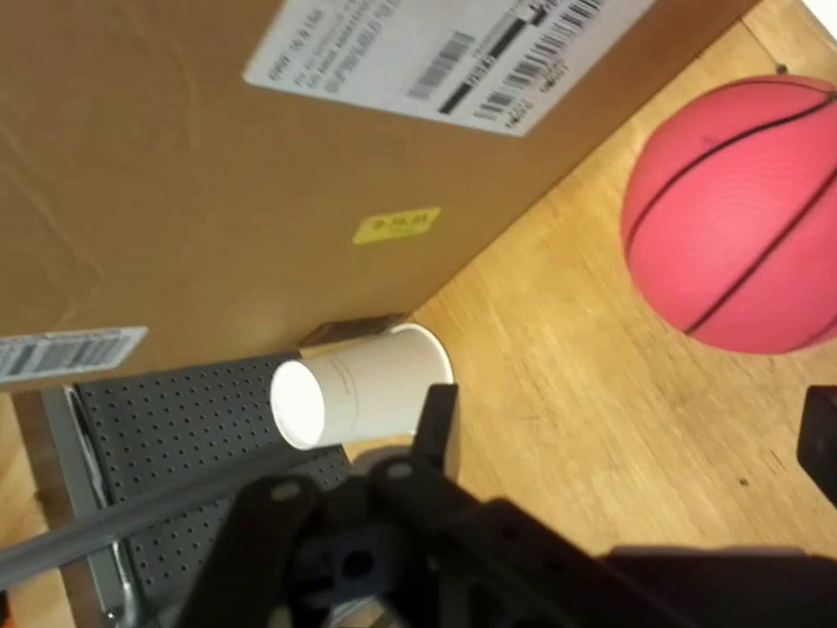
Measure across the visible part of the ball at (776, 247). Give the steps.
True size ≈ 10.3 cm
Endpoints: (741, 80), (798, 349)
Apparent size = sqrt((798 - 741)^2 + (349 - 80)^2) = 275 px
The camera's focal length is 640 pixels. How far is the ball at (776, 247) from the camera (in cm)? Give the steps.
Depth = focal length * true size / apparent size = 640 * 10.3 / 275 = 24.0 cm
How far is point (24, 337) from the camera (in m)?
0.285
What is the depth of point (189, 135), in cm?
22.0
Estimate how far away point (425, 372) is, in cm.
47.3
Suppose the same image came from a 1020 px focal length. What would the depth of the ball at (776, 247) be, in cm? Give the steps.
Depth = focal length * true size / apparent size = 1020 * 10.3 / 275 = 38.2 cm
